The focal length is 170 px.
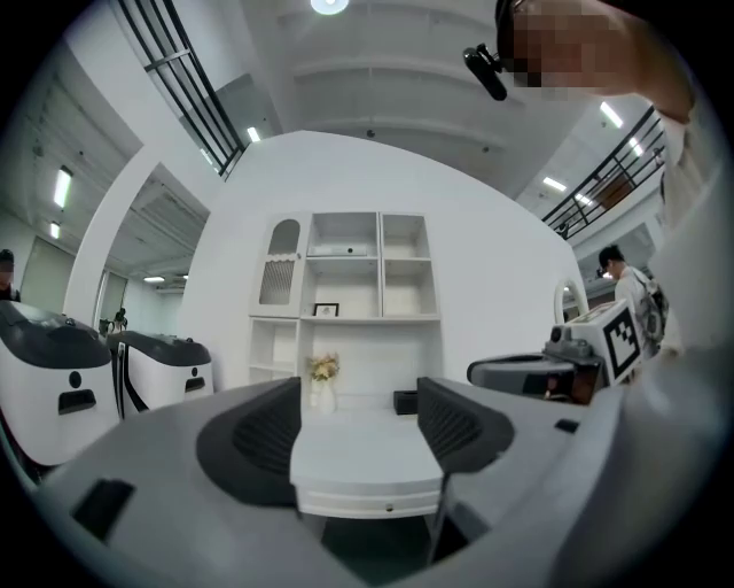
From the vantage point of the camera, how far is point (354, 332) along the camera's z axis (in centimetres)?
103.1

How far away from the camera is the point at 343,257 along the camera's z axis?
2.960ft

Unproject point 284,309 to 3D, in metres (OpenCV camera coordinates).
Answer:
(-0.403, 0.077, 0.818)

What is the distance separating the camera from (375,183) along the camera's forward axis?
139.4 centimetres

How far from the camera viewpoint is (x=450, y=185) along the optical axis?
1.41 meters

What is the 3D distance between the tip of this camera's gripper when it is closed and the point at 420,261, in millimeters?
878

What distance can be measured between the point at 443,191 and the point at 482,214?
0.41 meters

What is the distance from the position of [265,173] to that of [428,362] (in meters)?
2.30

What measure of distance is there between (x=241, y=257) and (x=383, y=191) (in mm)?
1307

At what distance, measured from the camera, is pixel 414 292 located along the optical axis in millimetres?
1107

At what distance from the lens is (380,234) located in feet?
3.10

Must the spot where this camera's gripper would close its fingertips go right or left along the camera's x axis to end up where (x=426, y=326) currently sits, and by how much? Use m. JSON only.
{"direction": "right", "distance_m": 0.340}

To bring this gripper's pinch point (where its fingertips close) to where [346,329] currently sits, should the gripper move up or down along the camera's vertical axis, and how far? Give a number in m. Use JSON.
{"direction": "down", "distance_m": 0.159}

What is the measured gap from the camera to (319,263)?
3.130ft

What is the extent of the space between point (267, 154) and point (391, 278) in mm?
2197

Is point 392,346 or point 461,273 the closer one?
point 392,346

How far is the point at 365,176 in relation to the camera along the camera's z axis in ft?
4.68

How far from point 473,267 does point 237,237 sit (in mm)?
1922

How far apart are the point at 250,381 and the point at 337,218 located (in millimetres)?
1060

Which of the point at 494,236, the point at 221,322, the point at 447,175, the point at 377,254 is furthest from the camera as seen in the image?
the point at 447,175

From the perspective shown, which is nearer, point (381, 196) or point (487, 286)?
point (487, 286)

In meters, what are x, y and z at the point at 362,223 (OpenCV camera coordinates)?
(-0.018, -0.463, 1.084)

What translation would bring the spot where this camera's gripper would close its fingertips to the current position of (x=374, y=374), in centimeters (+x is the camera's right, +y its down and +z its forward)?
(4.3, 42.0, 84.7)

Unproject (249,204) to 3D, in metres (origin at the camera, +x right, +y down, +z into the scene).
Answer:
(-1.109, -0.853, 1.366)

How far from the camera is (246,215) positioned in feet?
4.36

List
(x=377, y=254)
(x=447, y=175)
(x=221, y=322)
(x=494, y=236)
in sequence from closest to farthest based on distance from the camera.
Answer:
(x=377, y=254)
(x=221, y=322)
(x=494, y=236)
(x=447, y=175)
